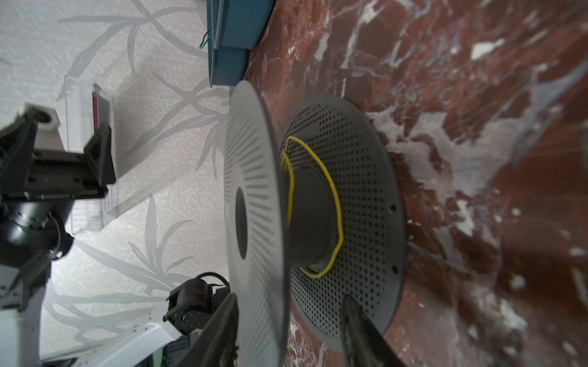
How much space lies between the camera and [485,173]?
0.075 metres

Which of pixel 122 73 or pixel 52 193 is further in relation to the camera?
pixel 122 73

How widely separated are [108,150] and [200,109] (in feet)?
1.475

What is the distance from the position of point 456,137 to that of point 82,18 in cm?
87.4

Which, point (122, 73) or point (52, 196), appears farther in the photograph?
point (122, 73)

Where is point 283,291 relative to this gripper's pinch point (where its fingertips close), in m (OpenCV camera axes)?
(0.000, -0.013, -0.016)

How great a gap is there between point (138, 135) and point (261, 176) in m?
0.703

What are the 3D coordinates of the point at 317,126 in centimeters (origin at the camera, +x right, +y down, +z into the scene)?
(2.6, -4.6, 17.4)

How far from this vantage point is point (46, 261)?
1.044ft

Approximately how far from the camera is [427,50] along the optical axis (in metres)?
0.092

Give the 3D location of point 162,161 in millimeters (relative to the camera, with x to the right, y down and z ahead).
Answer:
(-398, -69, 665)

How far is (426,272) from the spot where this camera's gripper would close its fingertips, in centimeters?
6.7

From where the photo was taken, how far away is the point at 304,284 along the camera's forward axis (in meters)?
0.207

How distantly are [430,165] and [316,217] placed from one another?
0.082 metres

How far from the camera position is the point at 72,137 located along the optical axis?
1.588 ft

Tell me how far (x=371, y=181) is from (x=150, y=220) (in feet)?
2.441

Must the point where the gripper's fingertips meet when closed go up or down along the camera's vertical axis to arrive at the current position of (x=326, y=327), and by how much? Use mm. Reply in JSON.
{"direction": "down", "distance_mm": 61}

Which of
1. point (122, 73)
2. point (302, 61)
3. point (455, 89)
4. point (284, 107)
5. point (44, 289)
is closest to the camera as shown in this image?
point (455, 89)

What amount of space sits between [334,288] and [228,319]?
104mm

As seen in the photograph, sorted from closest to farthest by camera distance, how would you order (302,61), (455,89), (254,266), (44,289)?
1. (455,89)
2. (254,266)
3. (302,61)
4. (44,289)

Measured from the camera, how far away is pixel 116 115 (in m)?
0.607

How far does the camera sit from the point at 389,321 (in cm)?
11.3

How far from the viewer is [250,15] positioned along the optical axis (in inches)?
10.03

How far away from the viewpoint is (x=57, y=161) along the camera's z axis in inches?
10.84

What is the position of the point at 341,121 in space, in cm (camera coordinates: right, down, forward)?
(3.8, -4.1, 14.5)

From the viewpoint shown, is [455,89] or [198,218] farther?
[198,218]

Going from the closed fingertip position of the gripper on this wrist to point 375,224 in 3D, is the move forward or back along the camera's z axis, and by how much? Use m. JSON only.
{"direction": "forward", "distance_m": 0.026}
